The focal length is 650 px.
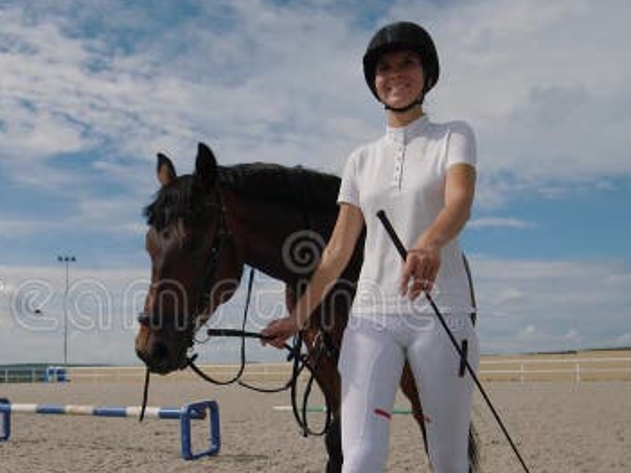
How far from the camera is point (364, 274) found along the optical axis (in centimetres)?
235

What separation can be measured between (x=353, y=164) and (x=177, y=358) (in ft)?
3.57

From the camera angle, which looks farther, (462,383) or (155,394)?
(155,394)

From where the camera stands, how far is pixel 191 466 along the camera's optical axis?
6.19m

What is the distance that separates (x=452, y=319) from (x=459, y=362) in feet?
0.48

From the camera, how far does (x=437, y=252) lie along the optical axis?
2089mm

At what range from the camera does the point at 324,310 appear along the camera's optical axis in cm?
307

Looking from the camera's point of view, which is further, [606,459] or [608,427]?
[608,427]

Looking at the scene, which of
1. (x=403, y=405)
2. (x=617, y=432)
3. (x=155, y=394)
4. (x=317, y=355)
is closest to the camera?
(x=317, y=355)

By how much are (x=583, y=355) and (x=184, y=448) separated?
41622 mm

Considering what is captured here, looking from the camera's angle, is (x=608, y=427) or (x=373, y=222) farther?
(x=608, y=427)

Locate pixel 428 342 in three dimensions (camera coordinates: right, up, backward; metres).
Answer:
(0.36, -0.36, -2.25)

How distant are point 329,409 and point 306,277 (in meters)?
0.70

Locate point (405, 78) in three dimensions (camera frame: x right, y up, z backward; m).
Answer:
(0.29, 0.55, -2.44)

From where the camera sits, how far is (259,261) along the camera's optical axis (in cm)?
320

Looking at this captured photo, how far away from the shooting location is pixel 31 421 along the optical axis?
36.3 feet

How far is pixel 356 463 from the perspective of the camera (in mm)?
2077

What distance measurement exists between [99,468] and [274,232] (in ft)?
13.4

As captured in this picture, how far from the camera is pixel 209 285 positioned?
2901mm

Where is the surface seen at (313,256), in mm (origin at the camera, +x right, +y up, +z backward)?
(-27, -103, -3227)

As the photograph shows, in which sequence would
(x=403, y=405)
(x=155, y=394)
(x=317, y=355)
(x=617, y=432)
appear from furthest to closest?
(x=155, y=394), (x=403, y=405), (x=617, y=432), (x=317, y=355)

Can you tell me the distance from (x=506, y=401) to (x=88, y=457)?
451 inches

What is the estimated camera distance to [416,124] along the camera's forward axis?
244 centimetres
